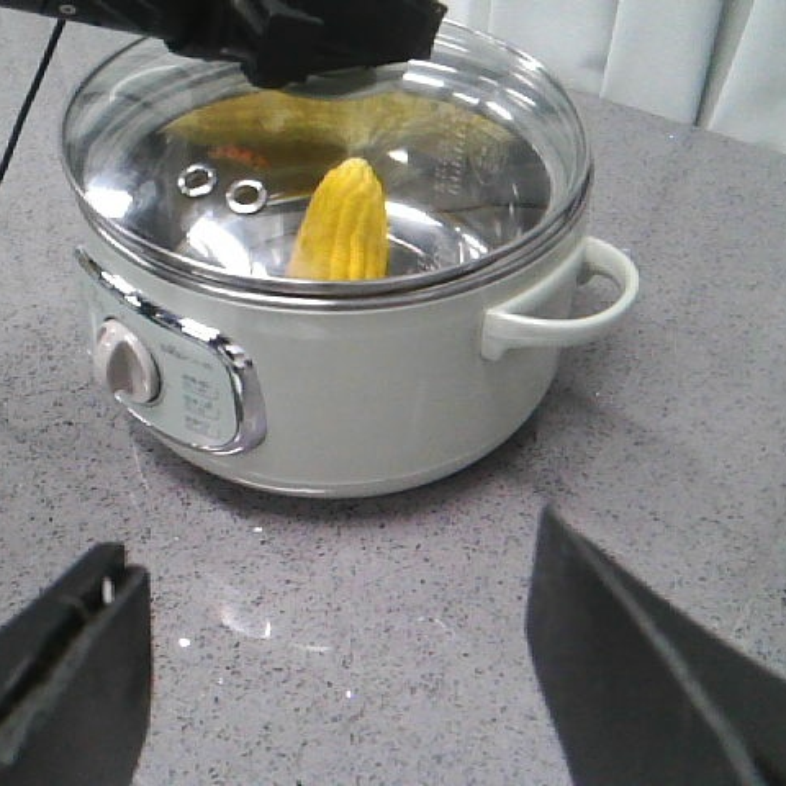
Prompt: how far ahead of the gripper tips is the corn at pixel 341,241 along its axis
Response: 29.4 cm

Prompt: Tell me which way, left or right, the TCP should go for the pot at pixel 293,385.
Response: left

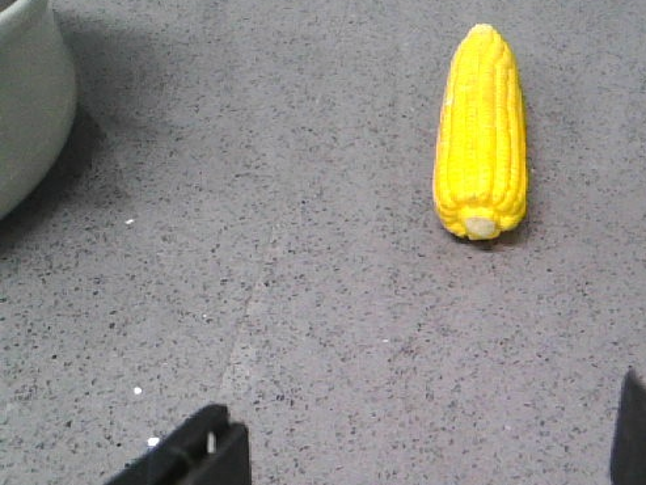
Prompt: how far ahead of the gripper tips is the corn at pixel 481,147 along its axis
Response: 25.0 cm

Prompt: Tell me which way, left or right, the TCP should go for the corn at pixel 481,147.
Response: right

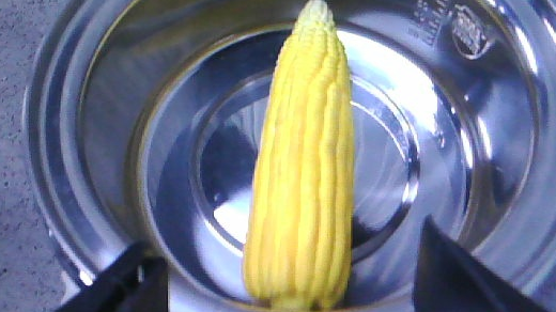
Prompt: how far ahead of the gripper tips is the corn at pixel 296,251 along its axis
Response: 8.9 cm

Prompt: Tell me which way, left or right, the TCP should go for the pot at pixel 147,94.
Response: left

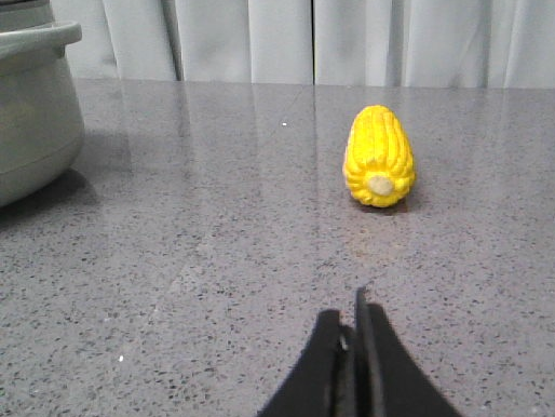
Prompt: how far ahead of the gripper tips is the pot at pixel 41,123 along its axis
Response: 26.1 cm

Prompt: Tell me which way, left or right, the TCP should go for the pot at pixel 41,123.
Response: left

